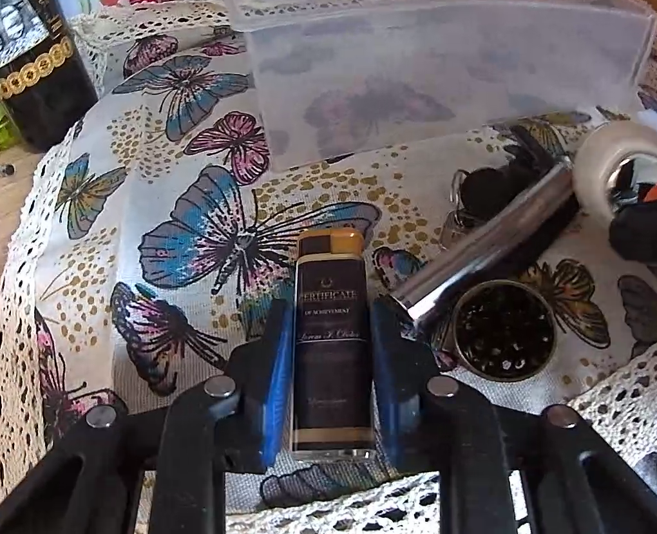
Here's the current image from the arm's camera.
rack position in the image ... not found
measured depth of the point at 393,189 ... 7 inches
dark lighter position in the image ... 333,343
